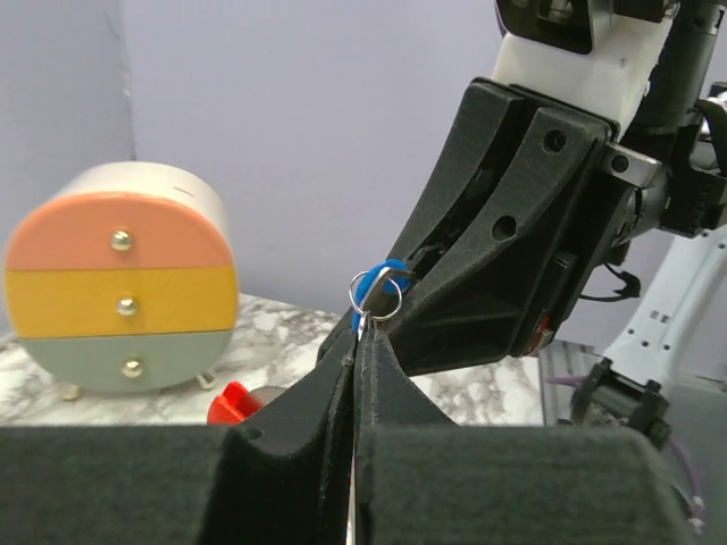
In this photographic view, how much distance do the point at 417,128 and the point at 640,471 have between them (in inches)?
29.49

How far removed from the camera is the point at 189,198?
1.822ft

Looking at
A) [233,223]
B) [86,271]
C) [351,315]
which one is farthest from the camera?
[233,223]

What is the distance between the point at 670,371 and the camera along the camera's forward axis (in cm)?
44.2

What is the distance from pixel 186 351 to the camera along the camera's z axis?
0.58 m

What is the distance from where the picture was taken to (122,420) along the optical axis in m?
0.56

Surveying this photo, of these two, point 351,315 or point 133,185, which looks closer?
point 351,315

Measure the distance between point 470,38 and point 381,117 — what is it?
167 millimetres

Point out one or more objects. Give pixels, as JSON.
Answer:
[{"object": "small silver ring", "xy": [376, 292]}]

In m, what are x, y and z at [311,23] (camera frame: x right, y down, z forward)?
(-0.075, -0.365, 0.725)

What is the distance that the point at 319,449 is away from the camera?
0.06 meters

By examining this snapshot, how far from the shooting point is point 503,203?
0.557 ft

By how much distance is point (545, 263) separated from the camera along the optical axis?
0.18m

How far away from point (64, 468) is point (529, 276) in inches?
6.91

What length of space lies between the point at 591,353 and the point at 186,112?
0.78m

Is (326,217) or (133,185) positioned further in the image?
(326,217)

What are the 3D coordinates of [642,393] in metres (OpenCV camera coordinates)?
(0.261, 0.113, 0.445)

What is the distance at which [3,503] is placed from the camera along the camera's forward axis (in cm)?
3.1
